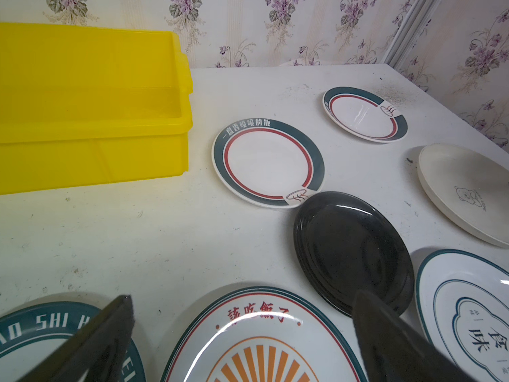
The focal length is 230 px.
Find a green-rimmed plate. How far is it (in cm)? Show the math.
Location: (268, 160)
Edge pixels: (213, 144), (322, 181)
Apparent span = √((322 − 213)² + (181 − 144)²) = 115 px
True span ≈ 17.7 cm
Depth = focal length × true span ÷ apparent span = 230 × 17.7 ÷ 115 = 35.4 cm
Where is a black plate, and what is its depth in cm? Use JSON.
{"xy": [351, 249], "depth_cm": 29.3}
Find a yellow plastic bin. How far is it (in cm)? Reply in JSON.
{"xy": [57, 106], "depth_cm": 37.2}
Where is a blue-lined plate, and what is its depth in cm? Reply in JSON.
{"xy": [360, 111], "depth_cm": 50.7}
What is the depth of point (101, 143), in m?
0.241
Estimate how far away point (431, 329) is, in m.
0.245
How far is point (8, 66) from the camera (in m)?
0.360
